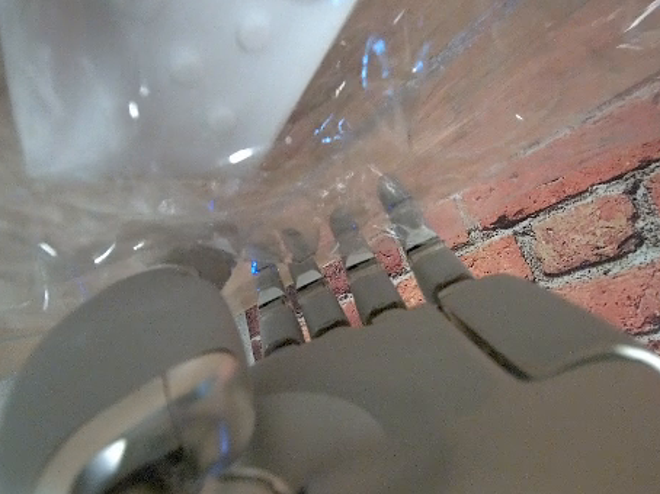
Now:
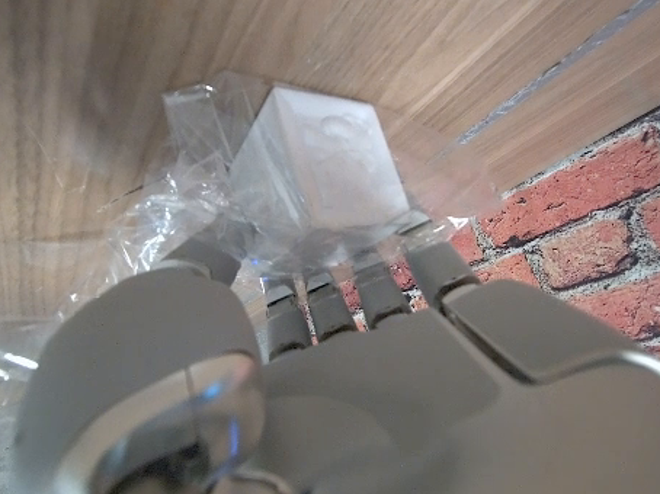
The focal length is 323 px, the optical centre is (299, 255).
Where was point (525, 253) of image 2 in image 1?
[515, 235]
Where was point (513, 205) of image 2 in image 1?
[504, 181]
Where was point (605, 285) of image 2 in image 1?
[605, 270]
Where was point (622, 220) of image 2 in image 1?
[627, 194]
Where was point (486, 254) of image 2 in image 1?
[471, 237]
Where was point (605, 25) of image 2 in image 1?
out of view
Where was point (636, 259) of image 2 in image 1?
[641, 239]
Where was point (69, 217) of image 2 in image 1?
out of view
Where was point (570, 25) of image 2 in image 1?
out of view
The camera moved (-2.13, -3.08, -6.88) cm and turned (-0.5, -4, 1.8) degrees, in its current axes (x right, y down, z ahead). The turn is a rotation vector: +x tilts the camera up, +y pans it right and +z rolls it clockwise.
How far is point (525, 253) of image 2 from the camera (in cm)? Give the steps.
Same point in image 1: (515, 235)
Lens distortion: small
Without the rotation = (515, 235) rotated by (0.5, 4, -1.8) degrees = (549, 224)
Disparity in y = 224 - 253 = -29 px
Pixels from centre = 224 - 255 = -31 px
Depth = (focal length * move down - pixels from centre * move ahead) / disparity = (323 * (-3.08) - (-31) * (-6.88)) / (-29) = (-994.84 - 213.28) / (-29) = -1208.12 / (-29) = 41.7 cm
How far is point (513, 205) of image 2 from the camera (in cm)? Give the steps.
Same point in image 1: (504, 181)
Lens distortion: small
Without the rotation = (504, 181) rotated by (0.5, 4, -1.8) degrees = (535, 167)
Disparity in y = 167 - 205 = -38 px
Pixels from centre = 167 - 255 = -88 px
Depth = (focal length * move down - pixels from centre * move ahead) / disparity = (323 * (-3.08) - (-88) * (-6.88)) / (-38) = (-994.84 - 605.44) / (-38) = -1600.28 / (-38) = 42.1 cm
